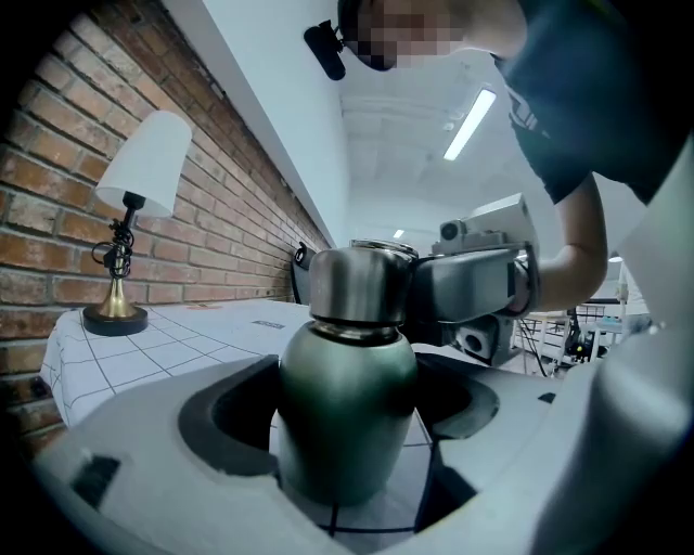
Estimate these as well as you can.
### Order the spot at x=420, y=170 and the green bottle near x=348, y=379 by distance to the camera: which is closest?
green bottle near x=348, y=379

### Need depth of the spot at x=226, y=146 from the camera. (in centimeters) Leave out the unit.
42.4

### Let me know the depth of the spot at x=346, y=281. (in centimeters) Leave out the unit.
7.7

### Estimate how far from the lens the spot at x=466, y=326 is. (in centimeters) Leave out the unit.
12.1

